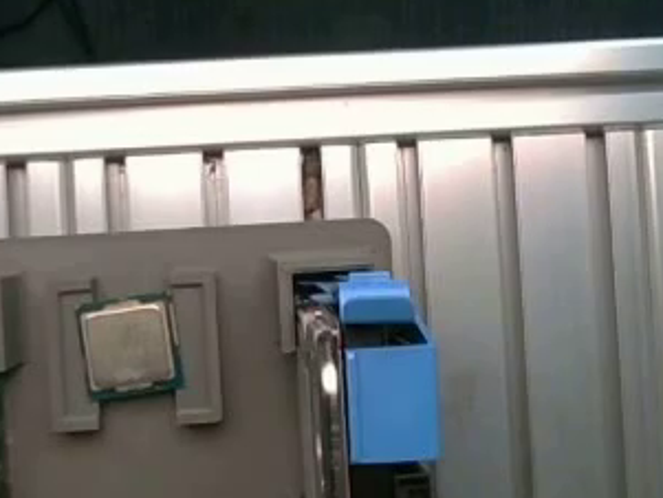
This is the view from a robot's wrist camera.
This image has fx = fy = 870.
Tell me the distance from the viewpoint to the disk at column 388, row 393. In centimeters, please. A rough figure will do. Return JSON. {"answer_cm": 20}
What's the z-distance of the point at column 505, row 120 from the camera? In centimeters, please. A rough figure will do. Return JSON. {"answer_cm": 36}
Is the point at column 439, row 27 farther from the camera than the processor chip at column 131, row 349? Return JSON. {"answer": true}
